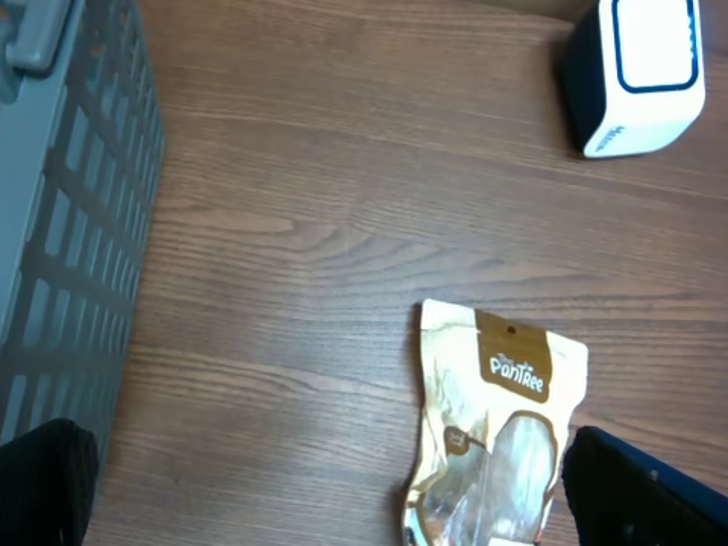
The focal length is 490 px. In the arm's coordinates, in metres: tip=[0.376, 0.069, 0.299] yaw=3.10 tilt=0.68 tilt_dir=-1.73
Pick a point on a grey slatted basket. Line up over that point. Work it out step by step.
Grey slatted basket: pixel (0, 156)
Spot straight below the gripper: (284, 398)
Offset right in the picture ≈ -0.099 m
Offset up in the picture ≈ 0.081 m
Picture right, in the arm's axes = (cos(yaw), sin(yaw)) = (cos(3.10), sin(3.10)) = (-0.999, 0.042)
Picture up, in the arm's axes = (-sin(yaw), cos(yaw)) = (-0.042, -0.999)
Move = offset right × picture right + offset up × picture up = -0.099 × (-0.999, 0.042) + 0.081 × (-0.042, -0.999) = (0.095, -0.085) m
Target = tip + move = (0.376, 0.069) + (0.095, -0.085) = (0.471, -0.016) m
Length of the move = √(0.095² + (-0.085)²) = 0.127 m
Lined up before moving (within 0.02 m)? 0.127 ≥ 0.02, so no
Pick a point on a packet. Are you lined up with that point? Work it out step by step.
Packet: pixel (502, 366)
Spot straight below the gripper: (284, 398)
Offset right in the picture ≈ 0.164 m
Offset up in the picture ≈ 0.027 m
Picture right, in the arm's axes = (cos(yaw), sin(yaw)) = (cos(3.10), sin(3.10)) = (-0.999, 0.042)
Picture up, in the arm's axes = (-sin(yaw), cos(yaw)) = (-0.042, -0.999)
Move = offset right × picture right + offset up × picture up = 0.164 × (-0.999, 0.042) + 0.027 × (-0.042, -0.999) = (-0.165, -0.020) m
Target = tip + move = (0.376, 0.069) + (-0.165, -0.020) = (0.211, 0.049) m
Length of the move = √((-0.165)² + (-0.020)²) = 0.166 m
Lined up (within 0.02 m)? 0.166 ≥ 0.02, so no
